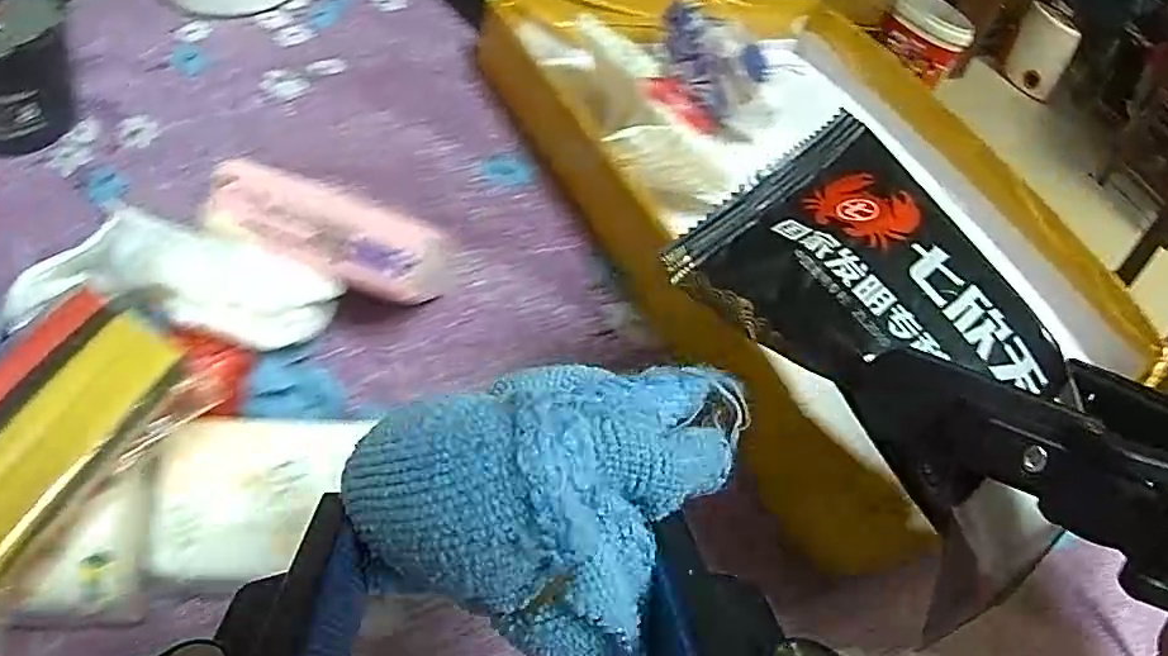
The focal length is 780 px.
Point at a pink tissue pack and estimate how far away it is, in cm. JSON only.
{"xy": [390, 255], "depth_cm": 22.9}
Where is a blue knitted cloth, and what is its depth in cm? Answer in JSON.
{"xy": [517, 500], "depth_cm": 10.0}
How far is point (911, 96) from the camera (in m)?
0.399
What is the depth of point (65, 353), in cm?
17.2
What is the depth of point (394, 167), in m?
0.327
